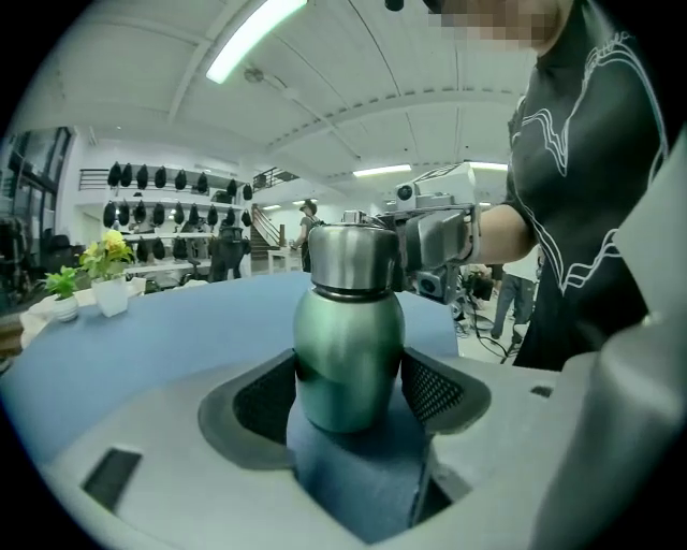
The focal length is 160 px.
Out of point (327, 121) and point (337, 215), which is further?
point (337, 215)

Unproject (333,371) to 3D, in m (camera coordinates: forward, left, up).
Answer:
(0.068, 0.006, -0.046)

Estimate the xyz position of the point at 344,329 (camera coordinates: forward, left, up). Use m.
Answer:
(0.067, 0.001, -0.025)

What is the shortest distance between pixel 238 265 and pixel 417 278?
2174mm

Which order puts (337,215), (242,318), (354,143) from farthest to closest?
(337,215)
(354,143)
(242,318)

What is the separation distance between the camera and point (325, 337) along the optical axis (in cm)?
6.8

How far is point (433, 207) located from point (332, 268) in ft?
0.453

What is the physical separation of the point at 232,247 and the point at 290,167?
268.0 centimetres

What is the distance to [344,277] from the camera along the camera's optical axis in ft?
0.228

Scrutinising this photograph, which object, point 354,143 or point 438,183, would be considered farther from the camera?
point 354,143

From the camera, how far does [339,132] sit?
226.7 centimetres

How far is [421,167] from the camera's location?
10.202ft

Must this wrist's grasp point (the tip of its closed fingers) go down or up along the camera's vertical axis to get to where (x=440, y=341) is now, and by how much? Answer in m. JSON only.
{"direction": "down", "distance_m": 0.053}

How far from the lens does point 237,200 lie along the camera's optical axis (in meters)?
2.136

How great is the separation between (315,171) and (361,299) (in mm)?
4673

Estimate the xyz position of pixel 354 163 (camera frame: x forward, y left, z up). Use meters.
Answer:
(3.403, -0.200, 2.557)

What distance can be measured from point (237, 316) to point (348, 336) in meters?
0.273

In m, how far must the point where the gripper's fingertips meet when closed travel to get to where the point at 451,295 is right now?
0.124

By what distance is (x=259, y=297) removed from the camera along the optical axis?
1.158 feet

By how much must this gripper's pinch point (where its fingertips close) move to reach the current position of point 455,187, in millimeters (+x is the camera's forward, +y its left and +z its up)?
(24, -102, 138)

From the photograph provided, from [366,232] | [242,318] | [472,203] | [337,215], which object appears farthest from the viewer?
[337,215]

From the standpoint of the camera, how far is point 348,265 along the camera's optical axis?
0.069m

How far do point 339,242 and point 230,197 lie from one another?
2759 millimetres

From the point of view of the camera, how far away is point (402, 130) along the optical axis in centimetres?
204.7

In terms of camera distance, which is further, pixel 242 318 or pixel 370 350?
pixel 242 318

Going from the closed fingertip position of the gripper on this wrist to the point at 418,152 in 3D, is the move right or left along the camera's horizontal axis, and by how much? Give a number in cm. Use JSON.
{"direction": "right", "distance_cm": 140.1}

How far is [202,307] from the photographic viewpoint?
0.255 meters
